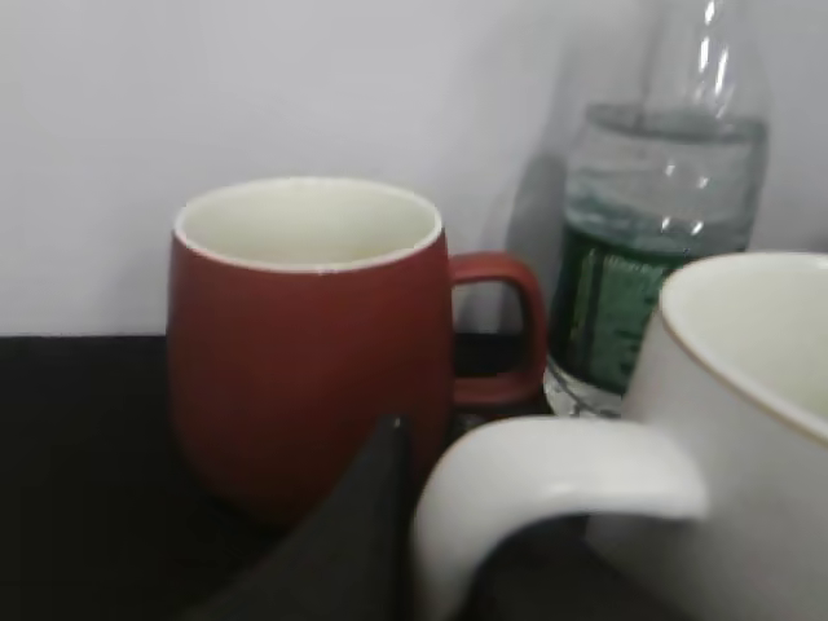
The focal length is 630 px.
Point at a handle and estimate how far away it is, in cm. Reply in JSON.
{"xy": [519, 384], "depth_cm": 20.5}
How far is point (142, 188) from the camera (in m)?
0.24
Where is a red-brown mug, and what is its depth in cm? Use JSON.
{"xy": [312, 326], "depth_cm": 14.4}
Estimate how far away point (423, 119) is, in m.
0.24
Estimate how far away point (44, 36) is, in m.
0.21
